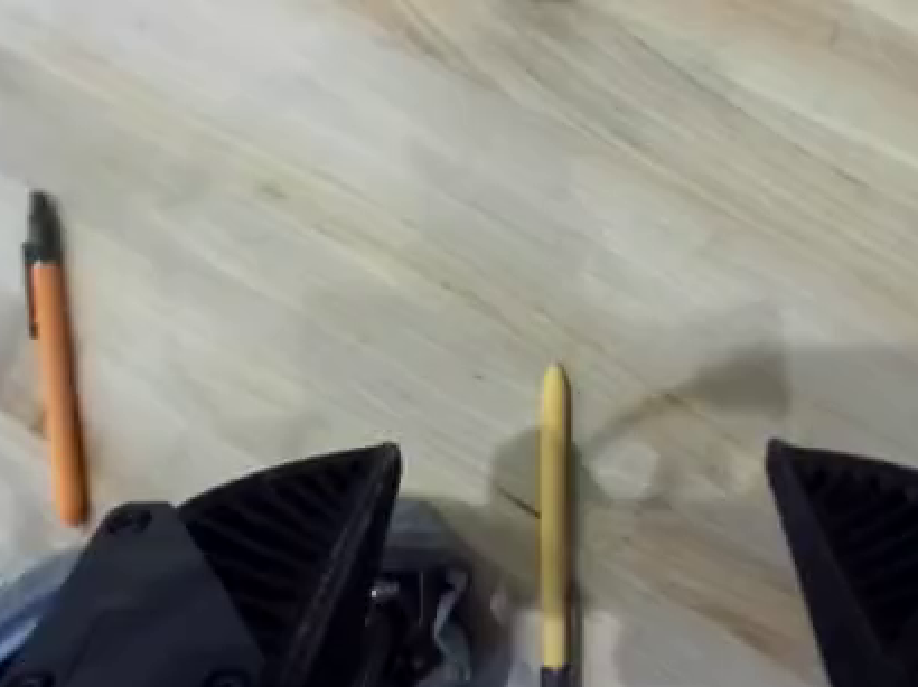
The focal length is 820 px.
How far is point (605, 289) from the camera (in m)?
0.322
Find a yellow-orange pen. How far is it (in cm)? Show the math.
Pixel: (48, 242)
Edges: (36, 193), (69, 524)
Span in the image = √((69 - 36)² + (524 - 193)²) = 333 px
Real span ≈ 14.7 cm
Distance = focal length · real span / span in the image = 820 · 14.7 / 333 = 36.2 cm
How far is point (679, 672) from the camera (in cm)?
30.9
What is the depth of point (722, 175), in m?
0.316
